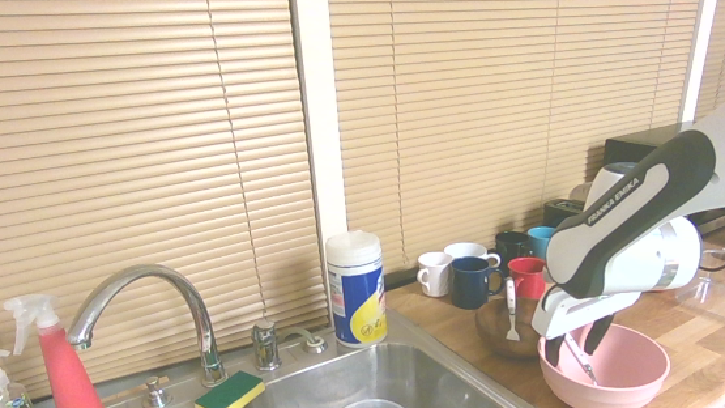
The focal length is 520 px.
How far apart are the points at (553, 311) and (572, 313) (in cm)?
4.4
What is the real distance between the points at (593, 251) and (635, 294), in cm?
30.6
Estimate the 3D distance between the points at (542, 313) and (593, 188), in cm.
18.9
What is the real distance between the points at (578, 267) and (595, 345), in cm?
33.0
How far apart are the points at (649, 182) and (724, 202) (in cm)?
6.4
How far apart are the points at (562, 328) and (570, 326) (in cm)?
1.6
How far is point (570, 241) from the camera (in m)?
0.61
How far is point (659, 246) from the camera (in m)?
0.60
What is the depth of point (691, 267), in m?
0.61
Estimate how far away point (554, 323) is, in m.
0.75
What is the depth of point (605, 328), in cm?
84.7
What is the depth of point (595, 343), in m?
0.87
